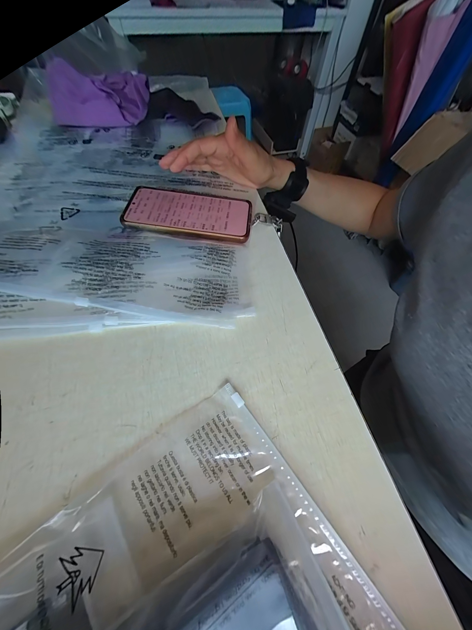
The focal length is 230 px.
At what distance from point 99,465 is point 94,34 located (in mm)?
739

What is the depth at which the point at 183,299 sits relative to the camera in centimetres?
23.7

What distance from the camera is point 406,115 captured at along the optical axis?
902mm

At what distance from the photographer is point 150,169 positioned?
36.3 centimetres

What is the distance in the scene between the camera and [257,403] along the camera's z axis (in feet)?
0.658

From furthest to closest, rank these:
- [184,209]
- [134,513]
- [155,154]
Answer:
[155,154], [184,209], [134,513]

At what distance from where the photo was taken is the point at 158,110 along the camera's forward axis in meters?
0.422

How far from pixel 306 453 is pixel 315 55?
2105mm

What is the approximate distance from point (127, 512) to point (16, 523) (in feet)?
0.247

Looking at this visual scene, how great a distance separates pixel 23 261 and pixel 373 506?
38.9cm

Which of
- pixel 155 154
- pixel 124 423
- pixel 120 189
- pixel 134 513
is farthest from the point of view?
pixel 155 154

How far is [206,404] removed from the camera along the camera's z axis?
197 mm

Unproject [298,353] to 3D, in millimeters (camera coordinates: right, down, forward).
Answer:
(62, 38, 225)

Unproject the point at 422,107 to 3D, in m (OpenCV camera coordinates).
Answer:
(0.714, -0.794, 0.868)

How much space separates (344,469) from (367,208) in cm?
38.0

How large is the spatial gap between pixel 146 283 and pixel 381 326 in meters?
1.100

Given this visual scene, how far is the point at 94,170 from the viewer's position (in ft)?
1.155

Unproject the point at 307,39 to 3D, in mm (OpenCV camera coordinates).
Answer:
(499, -1938, 1592)

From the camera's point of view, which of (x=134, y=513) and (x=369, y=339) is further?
(x=369, y=339)

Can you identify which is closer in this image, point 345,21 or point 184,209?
point 184,209

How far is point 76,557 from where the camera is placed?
0.452 ft

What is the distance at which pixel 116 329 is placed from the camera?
22.8 cm
